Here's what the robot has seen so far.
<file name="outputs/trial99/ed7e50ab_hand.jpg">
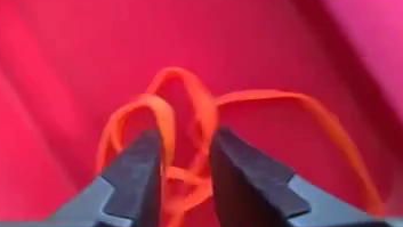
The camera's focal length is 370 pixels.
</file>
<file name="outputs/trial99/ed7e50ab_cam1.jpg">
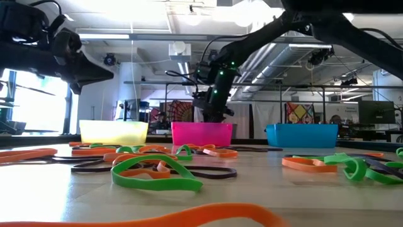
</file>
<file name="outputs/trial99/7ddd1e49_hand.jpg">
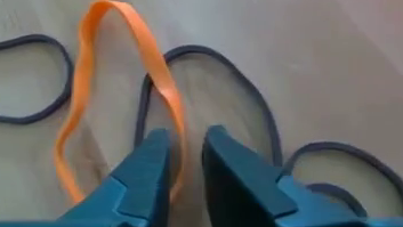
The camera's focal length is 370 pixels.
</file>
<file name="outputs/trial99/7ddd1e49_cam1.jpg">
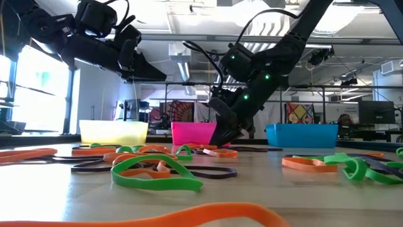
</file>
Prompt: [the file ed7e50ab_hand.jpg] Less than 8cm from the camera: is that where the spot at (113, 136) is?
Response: no

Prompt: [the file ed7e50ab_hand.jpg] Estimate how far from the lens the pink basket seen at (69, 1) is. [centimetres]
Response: 13.2

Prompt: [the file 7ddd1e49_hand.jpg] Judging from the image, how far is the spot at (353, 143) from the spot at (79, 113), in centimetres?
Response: 8.3

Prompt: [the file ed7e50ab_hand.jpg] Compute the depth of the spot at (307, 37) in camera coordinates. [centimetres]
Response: 14.1

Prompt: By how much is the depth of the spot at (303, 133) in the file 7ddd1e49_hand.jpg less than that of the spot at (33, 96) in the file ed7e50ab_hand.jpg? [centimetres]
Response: 2.0

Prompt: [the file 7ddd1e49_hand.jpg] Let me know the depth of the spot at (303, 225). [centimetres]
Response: 6.0

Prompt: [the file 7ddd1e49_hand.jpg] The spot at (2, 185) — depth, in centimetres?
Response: 11.3

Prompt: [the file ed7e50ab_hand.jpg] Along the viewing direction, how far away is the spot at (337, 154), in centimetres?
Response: 14.6

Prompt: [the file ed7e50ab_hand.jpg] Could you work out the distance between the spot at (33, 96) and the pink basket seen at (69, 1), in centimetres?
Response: 3.8

